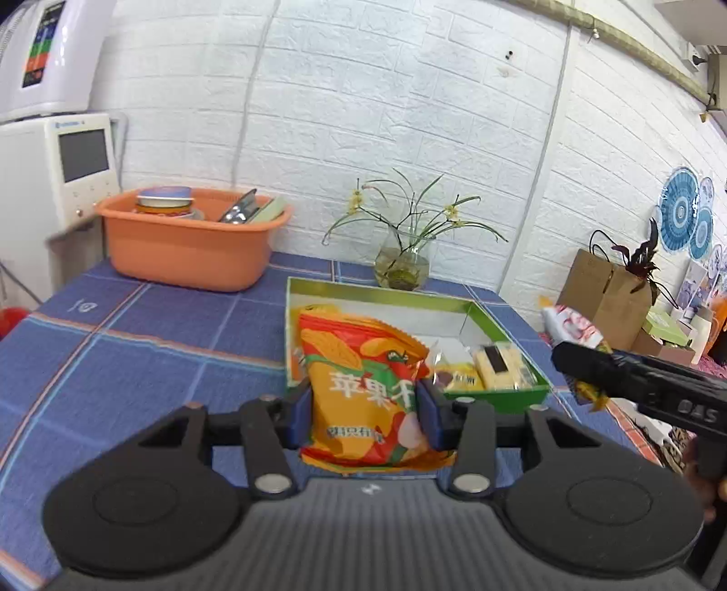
[request] From the spot at pixel column 233, row 97, how far is the spot at pixel column 211, row 425 (cm)? Tell me briefly.
[reply] 67.5 cm or so.
[request] From the spot at pixel column 136, row 140, how far is the spot at pixel column 541, row 362 (cm)? Tell me briefly.
[reply] 91.6 cm or so.
[request] From the spot at pixel column 345, row 205, how far is the spot at pixel column 417, row 212 (cm)? Tell me briefly.
[reply] 15.0 cm or so.
